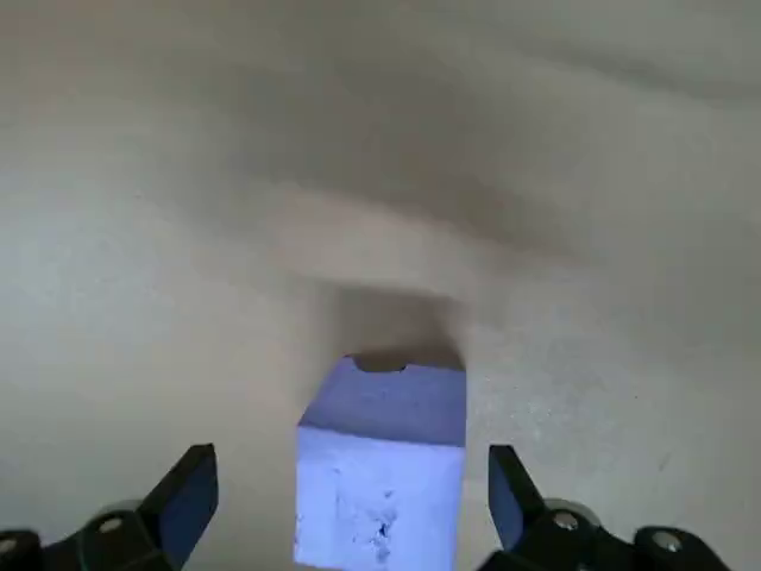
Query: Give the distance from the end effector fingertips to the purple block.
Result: 1.6 cm
